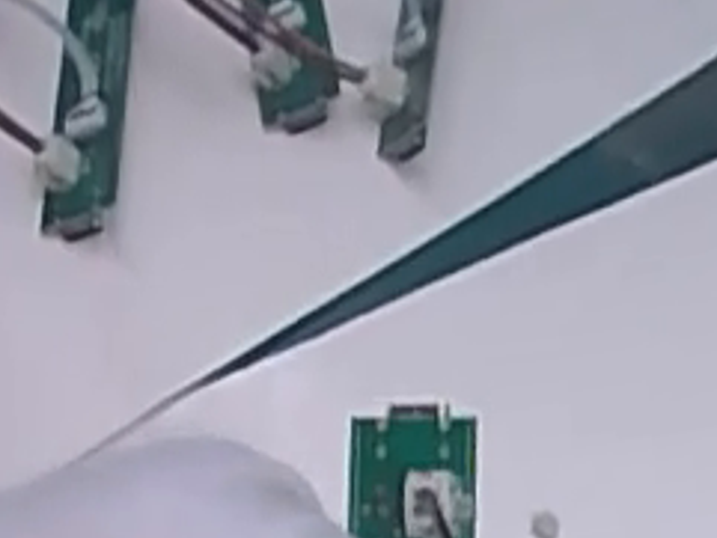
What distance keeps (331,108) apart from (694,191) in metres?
0.074

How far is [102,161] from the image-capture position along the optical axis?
31.8cm

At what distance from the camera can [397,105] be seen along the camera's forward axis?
333 mm

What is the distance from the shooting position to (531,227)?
32.5 centimetres

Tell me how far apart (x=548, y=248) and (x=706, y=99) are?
0.053 m

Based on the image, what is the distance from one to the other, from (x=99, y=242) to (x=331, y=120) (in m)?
0.052

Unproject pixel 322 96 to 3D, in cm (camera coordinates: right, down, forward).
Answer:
(-0.7, -3.4, 33.2)

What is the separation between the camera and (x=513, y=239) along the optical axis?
0.325 meters

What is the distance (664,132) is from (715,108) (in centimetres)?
1.2

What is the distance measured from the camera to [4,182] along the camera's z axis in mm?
327

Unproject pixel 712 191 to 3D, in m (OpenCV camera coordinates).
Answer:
(0.071, -0.016, 0.340)

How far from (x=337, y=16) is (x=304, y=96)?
0.031 m

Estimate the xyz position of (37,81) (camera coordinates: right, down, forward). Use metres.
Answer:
(-0.063, -0.037, 0.339)

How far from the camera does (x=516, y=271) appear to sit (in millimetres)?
324

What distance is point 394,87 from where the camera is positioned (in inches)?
13.16

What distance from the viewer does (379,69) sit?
0.337 metres

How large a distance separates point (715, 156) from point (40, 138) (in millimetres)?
133

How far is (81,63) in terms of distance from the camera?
13.23 inches
